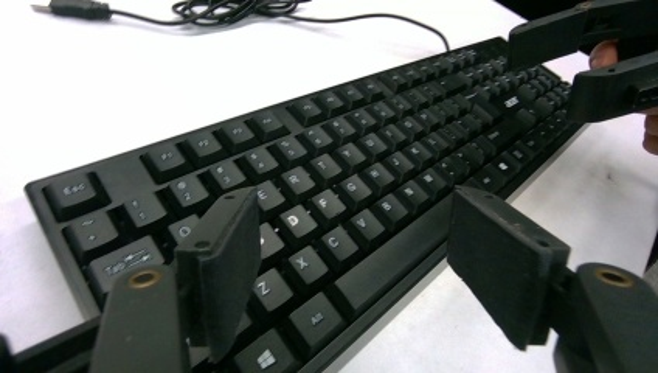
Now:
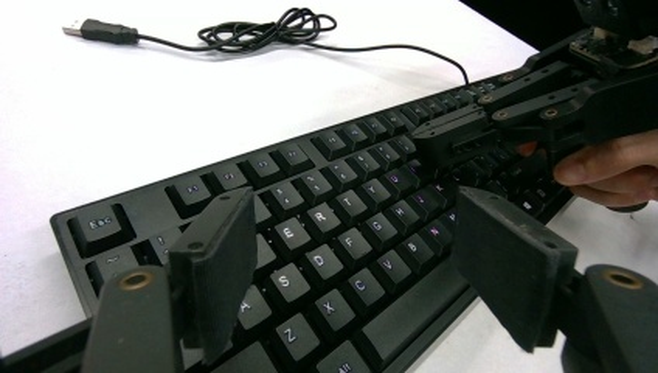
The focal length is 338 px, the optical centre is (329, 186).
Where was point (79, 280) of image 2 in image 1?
[57, 245]
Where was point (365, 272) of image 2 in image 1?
[339, 230]
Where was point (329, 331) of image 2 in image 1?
[302, 284]
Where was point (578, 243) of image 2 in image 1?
[554, 201]
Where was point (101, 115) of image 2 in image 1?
[75, 91]
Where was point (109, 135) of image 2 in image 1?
[84, 110]
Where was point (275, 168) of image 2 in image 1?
[250, 135]
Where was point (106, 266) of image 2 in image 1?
[82, 229]
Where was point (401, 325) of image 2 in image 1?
[373, 278]
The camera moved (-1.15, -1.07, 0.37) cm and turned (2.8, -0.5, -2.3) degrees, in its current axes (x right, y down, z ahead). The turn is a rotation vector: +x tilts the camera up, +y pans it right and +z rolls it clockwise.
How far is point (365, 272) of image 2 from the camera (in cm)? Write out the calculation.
Match in image 1: (339, 230)
Lens distortion: small
Without the rotation = (339, 230) rotated by (-2.8, 0.5, 2.3) degrees = (340, 247)
Disparity in x = 340 - 365 = -25 px
Pixels from centre = 340 - 329 = 11 px
Depth = (focal length · move right - pixels from centre · move ahead) / disparity = (338 · (-1.15) - 11 · 0.37) / (-25) = (-388.7 - 4.07) / (-25) = -392.77 / (-25) = 15.7 cm
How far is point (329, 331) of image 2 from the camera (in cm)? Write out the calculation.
Match in image 1: (302, 284)
Lens distortion: small
Without the rotation = (302, 284) rotated by (-2.8, 0.5, 2.3) degrees = (300, 301)
Disparity in y = 301 - 331 = -30 px
Pixels from centre = 301 - 186 = 115 px
Depth = (focal length · move down - pixels from centre · move ahead) / disparity = (338 · (-1.07) - 115 · 0.37) / (-30) = (-361.66 - 42.55) / (-30) = -404.21 / (-30) = 13.5 cm
